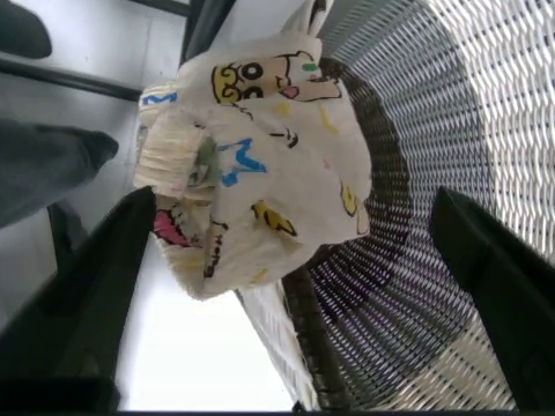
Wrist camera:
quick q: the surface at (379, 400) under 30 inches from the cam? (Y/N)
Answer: Y.
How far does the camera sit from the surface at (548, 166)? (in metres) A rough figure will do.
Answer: 0.35 metres.
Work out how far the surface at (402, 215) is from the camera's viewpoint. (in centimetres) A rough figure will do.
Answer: 57 centimetres.
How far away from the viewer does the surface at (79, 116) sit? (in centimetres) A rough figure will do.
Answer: 55 centimetres.
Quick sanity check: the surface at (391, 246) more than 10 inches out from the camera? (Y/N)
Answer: Y.
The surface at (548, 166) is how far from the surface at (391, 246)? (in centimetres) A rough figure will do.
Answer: 27 centimetres.
